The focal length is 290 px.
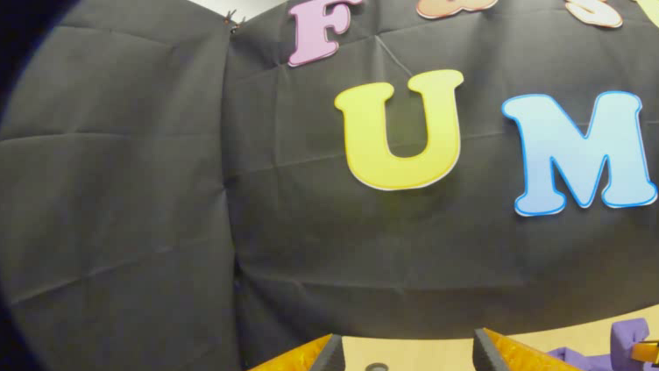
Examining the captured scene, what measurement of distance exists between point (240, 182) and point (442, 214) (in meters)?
0.767

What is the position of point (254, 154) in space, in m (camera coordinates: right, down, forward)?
(-0.291, -0.135, 1.048)

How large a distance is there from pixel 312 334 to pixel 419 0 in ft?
4.606

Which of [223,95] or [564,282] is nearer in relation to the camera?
[564,282]

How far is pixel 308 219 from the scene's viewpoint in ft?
2.935

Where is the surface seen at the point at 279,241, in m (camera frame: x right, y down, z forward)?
(-0.180, 0.216, 0.961)

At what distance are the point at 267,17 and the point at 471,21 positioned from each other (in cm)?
92.2

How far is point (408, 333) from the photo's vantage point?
719mm

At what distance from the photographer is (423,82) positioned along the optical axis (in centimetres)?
72.0

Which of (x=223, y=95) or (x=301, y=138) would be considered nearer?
(x=301, y=138)

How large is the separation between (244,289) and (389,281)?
64.6 cm

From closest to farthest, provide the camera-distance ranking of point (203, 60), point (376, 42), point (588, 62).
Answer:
point (588, 62) → point (376, 42) → point (203, 60)

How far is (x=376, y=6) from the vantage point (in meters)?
0.830

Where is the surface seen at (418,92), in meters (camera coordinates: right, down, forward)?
(0.238, -0.308, 0.735)

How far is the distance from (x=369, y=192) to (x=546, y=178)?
48.6cm

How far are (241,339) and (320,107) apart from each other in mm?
1118

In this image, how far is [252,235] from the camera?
1.035 metres

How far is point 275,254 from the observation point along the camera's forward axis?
974 mm

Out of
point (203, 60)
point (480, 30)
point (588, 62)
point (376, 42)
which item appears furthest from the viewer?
point (203, 60)

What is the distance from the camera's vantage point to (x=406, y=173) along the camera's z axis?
74.4 centimetres

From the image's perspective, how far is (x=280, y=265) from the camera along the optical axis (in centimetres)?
96.2

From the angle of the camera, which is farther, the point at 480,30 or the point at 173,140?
the point at 173,140

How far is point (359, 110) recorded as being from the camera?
32.02 inches
